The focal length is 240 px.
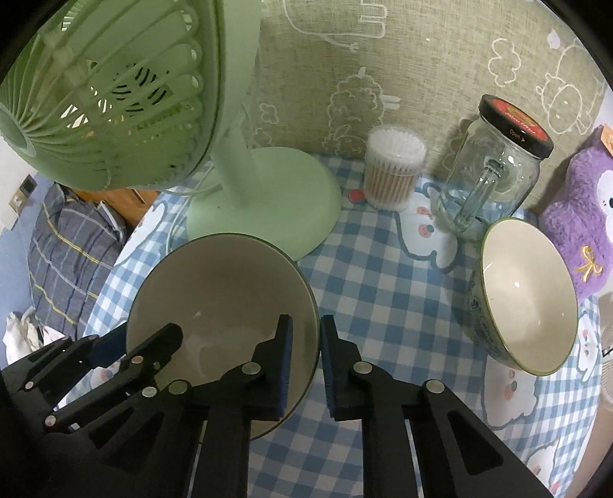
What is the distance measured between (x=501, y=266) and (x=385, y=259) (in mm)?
108

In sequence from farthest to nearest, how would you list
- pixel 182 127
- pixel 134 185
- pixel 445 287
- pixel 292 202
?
pixel 292 202, pixel 445 287, pixel 134 185, pixel 182 127

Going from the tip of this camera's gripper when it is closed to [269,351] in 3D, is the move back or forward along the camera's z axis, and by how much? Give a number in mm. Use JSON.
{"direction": "back", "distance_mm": 41}

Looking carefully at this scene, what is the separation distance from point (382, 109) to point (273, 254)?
19.8cm

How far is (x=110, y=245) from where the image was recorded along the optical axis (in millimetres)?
560

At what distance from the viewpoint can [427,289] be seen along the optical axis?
18.8cm

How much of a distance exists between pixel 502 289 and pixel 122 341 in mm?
293

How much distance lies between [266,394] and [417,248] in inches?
7.59

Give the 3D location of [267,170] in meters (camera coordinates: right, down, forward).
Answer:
(-0.040, -0.101, 0.242)

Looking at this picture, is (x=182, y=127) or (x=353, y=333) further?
(x=353, y=333)

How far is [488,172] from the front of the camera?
128 millimetres

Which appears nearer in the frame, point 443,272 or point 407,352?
point 407,352

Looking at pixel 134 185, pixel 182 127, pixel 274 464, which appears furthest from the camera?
pixel 274 464

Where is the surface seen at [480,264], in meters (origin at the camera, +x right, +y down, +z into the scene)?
(0.114, 0.001, 0.122)

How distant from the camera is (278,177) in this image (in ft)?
0.773

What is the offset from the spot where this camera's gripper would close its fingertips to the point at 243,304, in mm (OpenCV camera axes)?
(-43, -8, 26)

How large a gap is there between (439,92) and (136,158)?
0.251 m

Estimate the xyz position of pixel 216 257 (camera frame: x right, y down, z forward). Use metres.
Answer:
(-0.059, -0.004, 0.151)

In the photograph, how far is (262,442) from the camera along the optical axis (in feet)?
0.460

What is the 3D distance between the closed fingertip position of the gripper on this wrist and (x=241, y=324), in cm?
5.2

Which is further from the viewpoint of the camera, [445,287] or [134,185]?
[445,287]

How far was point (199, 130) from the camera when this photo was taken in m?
0.069

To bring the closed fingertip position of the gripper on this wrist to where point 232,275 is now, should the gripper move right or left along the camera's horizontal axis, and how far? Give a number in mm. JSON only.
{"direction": "left", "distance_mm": 49}

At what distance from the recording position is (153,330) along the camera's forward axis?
132 millimetres

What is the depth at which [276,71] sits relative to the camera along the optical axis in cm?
19.3

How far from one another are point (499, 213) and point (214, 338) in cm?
25.2

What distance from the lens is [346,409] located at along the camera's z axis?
6.4 centimetres
